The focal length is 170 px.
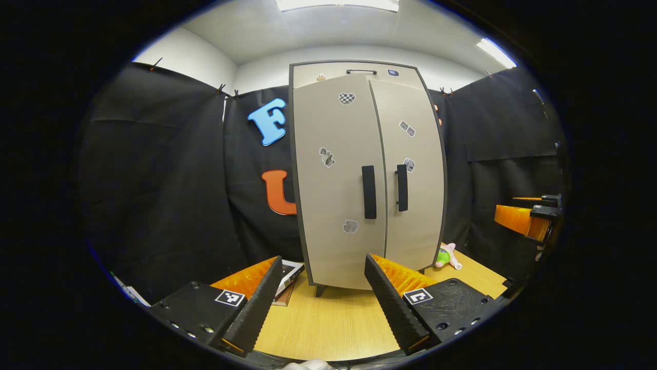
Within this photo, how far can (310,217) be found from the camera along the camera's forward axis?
0.505m

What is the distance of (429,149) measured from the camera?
17.86 inches

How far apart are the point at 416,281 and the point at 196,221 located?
100.7 centimetres

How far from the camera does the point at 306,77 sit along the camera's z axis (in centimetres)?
48.5

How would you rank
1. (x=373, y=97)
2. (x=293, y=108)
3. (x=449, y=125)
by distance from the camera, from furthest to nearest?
(x=449, y=125), (x=293, y=108), (x=373, y=97)

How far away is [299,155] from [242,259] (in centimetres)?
97.3

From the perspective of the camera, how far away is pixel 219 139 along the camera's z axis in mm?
883

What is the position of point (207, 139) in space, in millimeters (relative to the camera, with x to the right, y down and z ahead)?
(-752, -342, 787)

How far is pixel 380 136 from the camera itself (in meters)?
0.418

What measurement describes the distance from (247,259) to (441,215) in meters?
1.275

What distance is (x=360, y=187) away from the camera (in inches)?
17.88

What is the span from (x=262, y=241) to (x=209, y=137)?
883 mm

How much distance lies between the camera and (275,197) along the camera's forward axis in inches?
41.05

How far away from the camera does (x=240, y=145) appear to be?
98.9 cm

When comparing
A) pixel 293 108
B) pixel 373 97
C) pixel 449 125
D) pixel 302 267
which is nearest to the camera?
pixel 373 97

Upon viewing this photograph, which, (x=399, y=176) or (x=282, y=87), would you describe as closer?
(x=399, y=176)

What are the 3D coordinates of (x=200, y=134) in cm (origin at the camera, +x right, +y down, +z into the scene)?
(-77.4, -36.2, 73.5)

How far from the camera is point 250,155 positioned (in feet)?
3.342

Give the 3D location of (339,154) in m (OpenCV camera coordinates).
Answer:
(0.035, -0.105, 0.454)

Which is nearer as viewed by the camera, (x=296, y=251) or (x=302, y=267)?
(x=302, y=267)

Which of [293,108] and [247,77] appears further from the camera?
[247,77]

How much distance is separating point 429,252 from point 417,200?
27.5 centimetres

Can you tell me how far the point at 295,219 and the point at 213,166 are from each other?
0.669 meters
